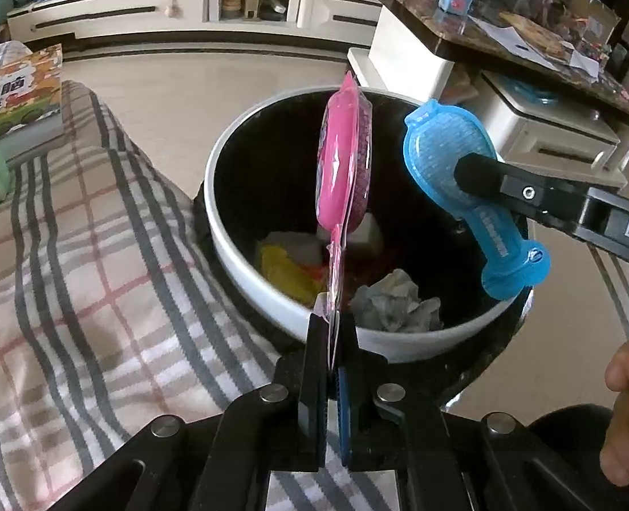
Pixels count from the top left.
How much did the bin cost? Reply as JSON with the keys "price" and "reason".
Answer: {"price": null, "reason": "The photo can't show what the bin cost."}
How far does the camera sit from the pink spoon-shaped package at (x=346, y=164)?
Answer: ~10.5 cm
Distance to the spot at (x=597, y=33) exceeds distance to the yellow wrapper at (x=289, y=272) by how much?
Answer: ~79.3 cm
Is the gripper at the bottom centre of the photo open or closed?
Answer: Closed on a pink item
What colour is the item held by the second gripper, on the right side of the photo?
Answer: It is light blue.
